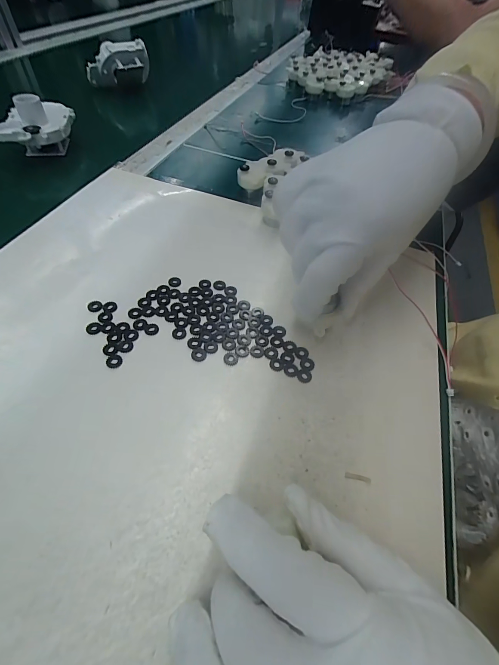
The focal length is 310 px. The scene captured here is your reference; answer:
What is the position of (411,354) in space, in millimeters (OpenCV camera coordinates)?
(129, 17, 242)

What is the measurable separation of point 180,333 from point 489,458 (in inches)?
9.43

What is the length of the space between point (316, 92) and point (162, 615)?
0.714 metres

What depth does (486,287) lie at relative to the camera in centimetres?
136.9

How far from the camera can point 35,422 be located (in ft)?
0.623

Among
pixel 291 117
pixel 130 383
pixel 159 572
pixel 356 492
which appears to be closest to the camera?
pixel 159 572

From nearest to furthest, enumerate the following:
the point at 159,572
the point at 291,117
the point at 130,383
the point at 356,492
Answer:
the point at 159,572 < the point at 356,492 < the point at 130,383 < the point at 291,117

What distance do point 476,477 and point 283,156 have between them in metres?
0.371

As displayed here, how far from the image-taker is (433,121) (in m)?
0.179

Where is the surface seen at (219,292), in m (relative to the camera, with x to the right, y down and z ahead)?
(-0.026, -0.035, 0.265)

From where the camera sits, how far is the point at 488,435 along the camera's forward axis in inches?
8.60

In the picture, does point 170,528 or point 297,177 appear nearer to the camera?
point 170,528

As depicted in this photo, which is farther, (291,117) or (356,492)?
(291,117)

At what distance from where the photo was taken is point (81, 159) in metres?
0.397

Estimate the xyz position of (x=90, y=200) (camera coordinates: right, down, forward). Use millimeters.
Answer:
(-166, -138, 318)

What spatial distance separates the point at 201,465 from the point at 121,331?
0.383 ft

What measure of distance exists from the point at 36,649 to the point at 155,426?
4.14 inches

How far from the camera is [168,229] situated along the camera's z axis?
313mm

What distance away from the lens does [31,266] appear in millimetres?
267

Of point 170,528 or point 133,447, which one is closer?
point 170,528

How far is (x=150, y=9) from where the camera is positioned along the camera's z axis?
0.901 metres

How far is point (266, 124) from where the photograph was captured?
0.485 m

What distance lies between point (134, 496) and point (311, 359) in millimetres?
145
